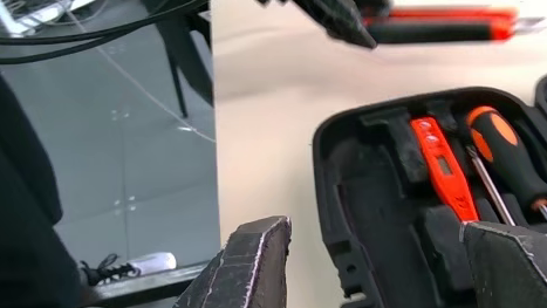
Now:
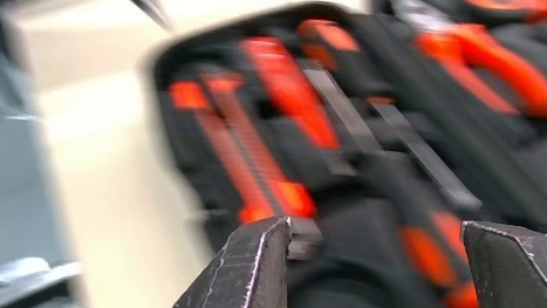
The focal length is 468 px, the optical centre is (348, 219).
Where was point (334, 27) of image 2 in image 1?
[496, 115]
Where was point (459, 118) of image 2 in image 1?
out of view
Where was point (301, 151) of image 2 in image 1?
[449, 244]
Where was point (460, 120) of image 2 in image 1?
out of view
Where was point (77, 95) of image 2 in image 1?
[249, 147]
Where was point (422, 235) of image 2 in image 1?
out of view
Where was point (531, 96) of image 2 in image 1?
out of view
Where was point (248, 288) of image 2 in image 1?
on the gripper
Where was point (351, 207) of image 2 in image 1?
out of view
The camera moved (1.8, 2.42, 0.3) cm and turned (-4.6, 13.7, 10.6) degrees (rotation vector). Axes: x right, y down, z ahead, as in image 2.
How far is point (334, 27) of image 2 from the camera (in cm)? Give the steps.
Same point in image 1: (496, 115)
Lens distortion: small
Without the rotation = (496, 115) rotated by (4.6, -13.7, -10.6) degrees = (358, 65)
Disparity in y = 65 - 27 = 38 px
Pixels from centre = 65 - 219 = -154 px
Depth = (focal length * move down - pixels from centre * move ahead) / disparity = (468 * 2.42 - (-154) * 0.3) / 38 = (1132.56 - (-46.2)) / 38 = 1178.76 / 38 = 31.0 cm
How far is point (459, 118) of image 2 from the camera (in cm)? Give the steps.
Same point in image 1: out of view, so can't triangulate
Depth by eye: about 24.9 cm
